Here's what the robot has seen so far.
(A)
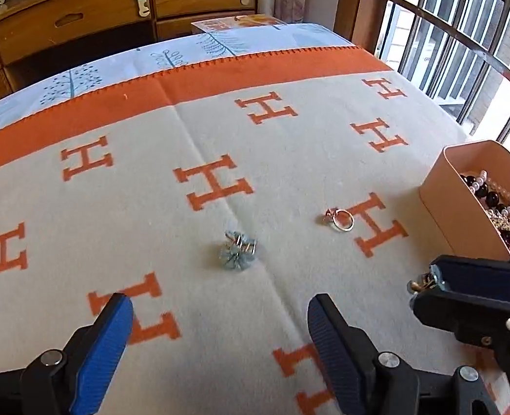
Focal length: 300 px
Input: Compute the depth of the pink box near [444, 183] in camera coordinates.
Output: Approx. 20 cm.
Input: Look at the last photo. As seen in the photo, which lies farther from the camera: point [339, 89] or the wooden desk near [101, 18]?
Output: The wooden desk near [101, 18].
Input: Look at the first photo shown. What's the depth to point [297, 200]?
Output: Approx. 22 cm.
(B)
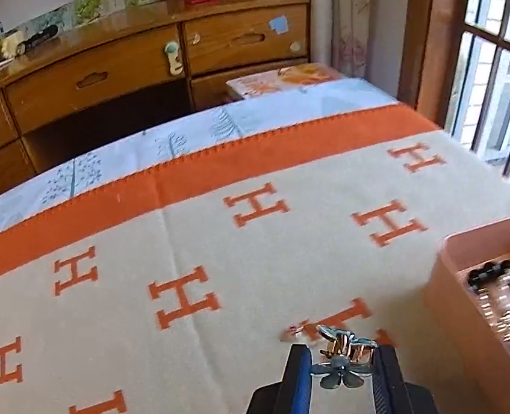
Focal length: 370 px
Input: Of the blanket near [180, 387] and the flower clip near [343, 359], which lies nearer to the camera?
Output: The flower clip.
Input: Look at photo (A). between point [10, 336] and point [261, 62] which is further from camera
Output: Point [261, 62].
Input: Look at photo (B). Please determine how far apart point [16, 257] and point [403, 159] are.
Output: Approx. 42 cm.
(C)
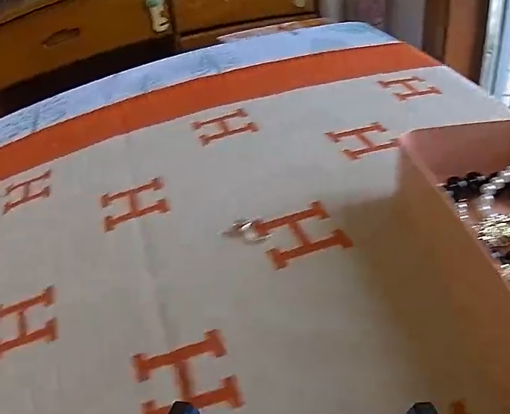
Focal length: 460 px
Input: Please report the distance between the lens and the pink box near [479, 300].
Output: Approx. 18 cm.
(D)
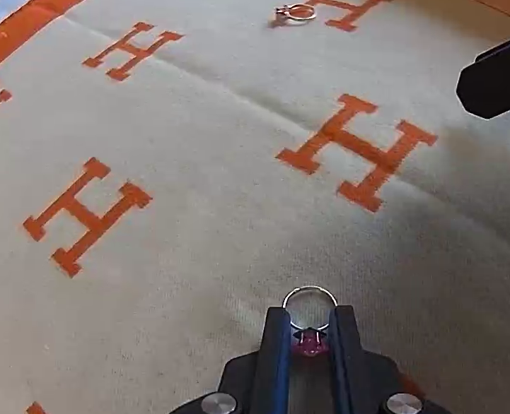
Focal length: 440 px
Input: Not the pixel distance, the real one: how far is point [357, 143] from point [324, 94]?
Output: Approx. 3 cm.
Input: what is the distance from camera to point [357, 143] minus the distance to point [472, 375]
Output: Approx. 6 cm.
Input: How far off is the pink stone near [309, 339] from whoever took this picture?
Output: Approx. 12 cm.
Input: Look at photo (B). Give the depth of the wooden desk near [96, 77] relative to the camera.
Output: Approx. 87 cm.
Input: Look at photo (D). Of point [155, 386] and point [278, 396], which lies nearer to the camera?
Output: Point [278, 396].
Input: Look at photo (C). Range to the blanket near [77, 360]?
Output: Approx. 22 cm.
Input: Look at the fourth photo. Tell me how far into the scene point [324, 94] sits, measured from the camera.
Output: Approx. 18 cm.
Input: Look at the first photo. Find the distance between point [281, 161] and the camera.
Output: Approx. 24 cm.
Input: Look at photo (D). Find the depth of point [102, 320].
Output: Approx. 14 cm.
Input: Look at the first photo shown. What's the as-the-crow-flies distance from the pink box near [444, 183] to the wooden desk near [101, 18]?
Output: Approx. 92 cm.
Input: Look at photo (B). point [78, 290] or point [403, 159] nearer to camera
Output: Point [78, 290].
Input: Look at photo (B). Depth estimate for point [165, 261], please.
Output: Approx. 29 cm.
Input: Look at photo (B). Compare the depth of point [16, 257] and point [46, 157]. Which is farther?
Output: Point [46, 157].
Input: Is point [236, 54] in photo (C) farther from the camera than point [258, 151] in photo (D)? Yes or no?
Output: Yes.
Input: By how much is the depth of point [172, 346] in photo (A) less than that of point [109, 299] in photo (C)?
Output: 10 cm.
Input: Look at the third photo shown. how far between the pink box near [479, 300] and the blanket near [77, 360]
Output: Approx. 20 cm.
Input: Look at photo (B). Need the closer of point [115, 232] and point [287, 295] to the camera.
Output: Point [287, 295].
